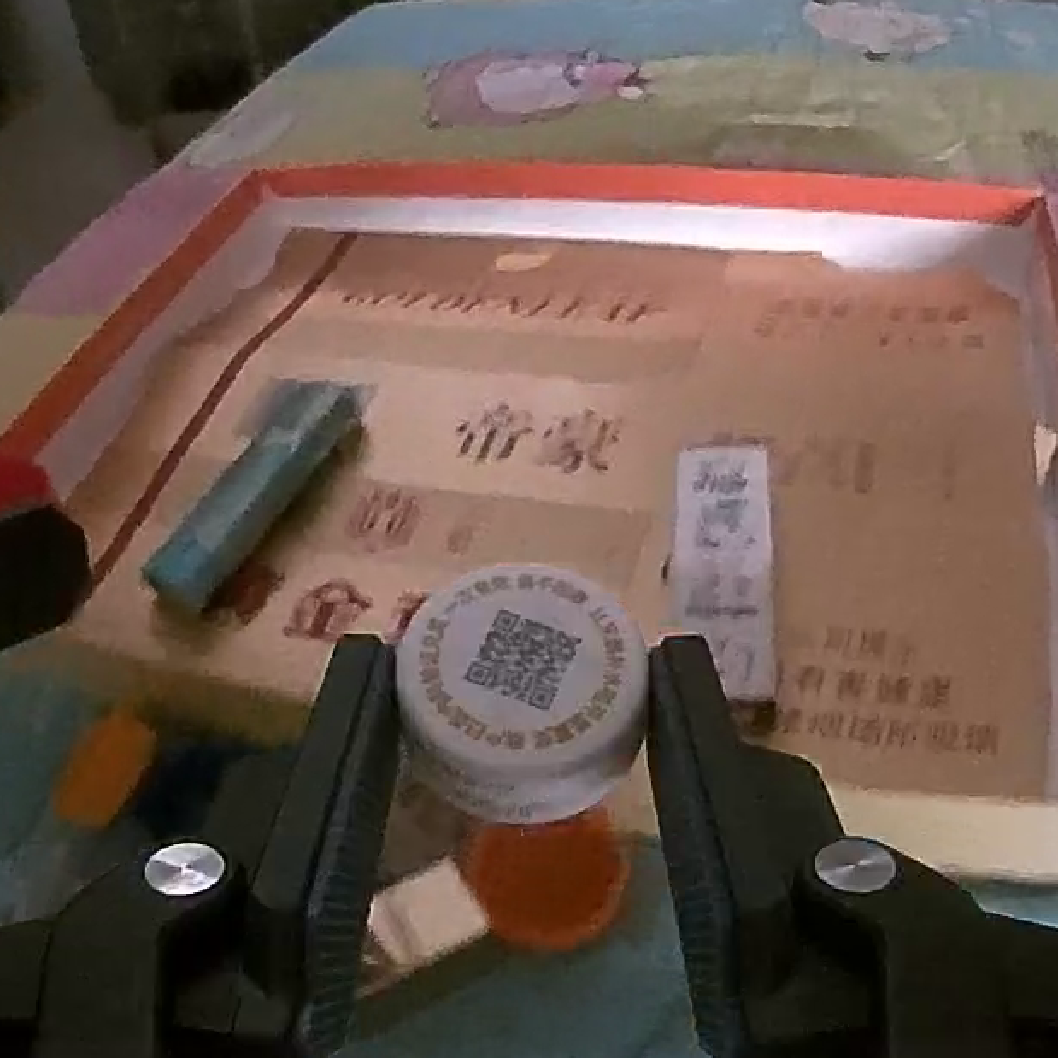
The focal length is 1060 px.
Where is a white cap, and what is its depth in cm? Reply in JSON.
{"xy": [515, 669], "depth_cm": 11.5}
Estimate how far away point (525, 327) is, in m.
0.343
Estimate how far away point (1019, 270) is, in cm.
31.9
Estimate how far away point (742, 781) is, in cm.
9.2
